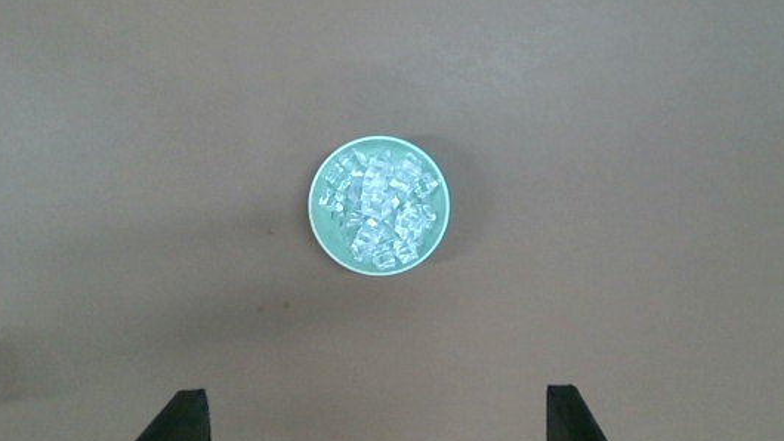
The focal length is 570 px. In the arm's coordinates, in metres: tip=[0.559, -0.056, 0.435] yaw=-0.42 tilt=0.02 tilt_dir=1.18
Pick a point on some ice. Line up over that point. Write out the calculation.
Ice: pixel (380, 202)
Spot straight below the gripper: (401, 211)
Offset right in the picture ≈ -0.021 m
Offset up in the picture ≈ 0.009 m
Picture right, in the arm's axes = (cos(yaw), sin(yaw)) = (cos(-0.42), sin(-0.42)) = (0.913, -0.408)
Picture up, in the arm's axes = (-sin(yaw), cos(yaw)) = (0.408, 0.913)
Move = offset right × picture right + offset up × picture up = -0.021 × (0.913, -0.408) + 0.009 × (0.408, 0.913) = (-0.016, 0.017) m
Target = tip + move = (0.559, -0.056) + (-0.016, 0.017) = (0.543, -0.039) m
Distance to move = √((-0.016)² + 0.017²) = 0.023 m
Lined up before the move (within 0.02 m)? 0.023 ≥ 0.02, so no
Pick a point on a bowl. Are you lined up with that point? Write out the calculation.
Bowl: pixel (318, 227)
Spot straight below the gripper: (401, 211)
Offset right in the picture ≈ -0.082 m
Offset up in the picture ≈ -0.013 m
Picture right, in the arm's axes = (cos(yaw), sin(yaw)) = (cos(-0.42), sin(-0.42)) = (0.913, -0.408)
Picture up, in the arm's axes = (-sin(yaw), cos(yaw)) = (0.408, 0.913)
Move = offset right × picture right + offset up × picture up = -0.082 × (0.913, -0.408) + (-0.013) × (0.408, 0.913) = (-0.080, 0.022) m
Target = tip + move = (0.559, -0.056) + (-0.080, 0.022) = (0.479, -0.034) m
Distance to move = √((-0.080)² + 0.022²) = 0.083 m
Lined up (within 0.02 m)? 0.083 ≥ 0.02, so no
